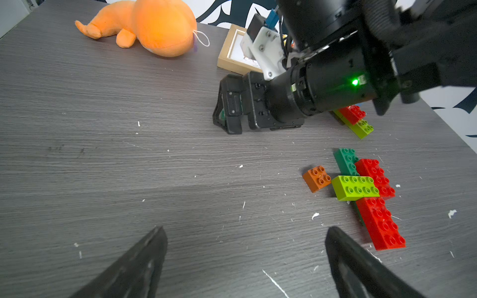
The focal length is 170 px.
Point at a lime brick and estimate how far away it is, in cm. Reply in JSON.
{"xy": [353, 187], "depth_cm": 25.6}
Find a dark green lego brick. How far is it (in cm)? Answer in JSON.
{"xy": [345, 155], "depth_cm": 31.8}
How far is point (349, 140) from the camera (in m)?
0.37
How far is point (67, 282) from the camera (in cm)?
15.7
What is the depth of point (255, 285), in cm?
19.0
